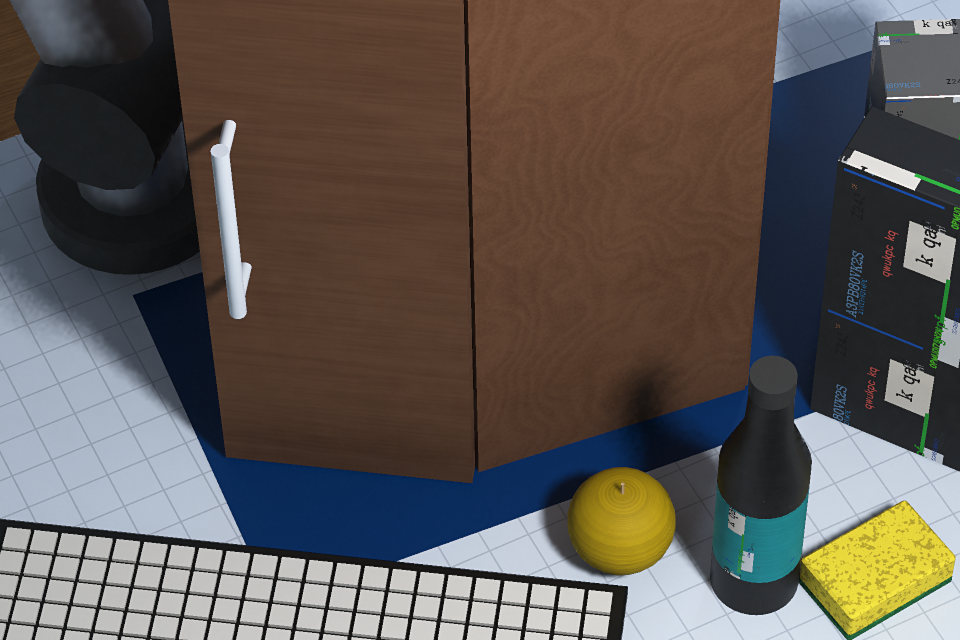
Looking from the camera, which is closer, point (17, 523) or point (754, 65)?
point (754, 65)

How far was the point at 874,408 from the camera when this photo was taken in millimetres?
2321

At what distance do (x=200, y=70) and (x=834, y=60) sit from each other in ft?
2.301

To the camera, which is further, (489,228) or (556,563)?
(556,563)

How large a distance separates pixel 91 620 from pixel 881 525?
534 millimetres

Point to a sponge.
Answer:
(876, 570)

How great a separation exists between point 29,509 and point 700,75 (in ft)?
1.901

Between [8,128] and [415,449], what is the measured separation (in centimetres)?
134.3

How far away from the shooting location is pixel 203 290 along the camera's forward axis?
7.982 feet

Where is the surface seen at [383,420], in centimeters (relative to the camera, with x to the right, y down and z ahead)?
(-6.5, 6.8, 227.8)

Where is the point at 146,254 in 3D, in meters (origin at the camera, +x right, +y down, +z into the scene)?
(-0.241, -0.047, 2.422)

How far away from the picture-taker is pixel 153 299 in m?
2.428

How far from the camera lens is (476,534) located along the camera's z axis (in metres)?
2.301

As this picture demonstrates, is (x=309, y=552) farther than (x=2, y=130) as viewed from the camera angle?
No

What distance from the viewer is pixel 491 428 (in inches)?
90.42

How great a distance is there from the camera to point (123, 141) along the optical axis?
2.329m

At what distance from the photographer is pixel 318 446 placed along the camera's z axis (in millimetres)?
2313

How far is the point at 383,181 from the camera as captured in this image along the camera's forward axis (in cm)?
207.5
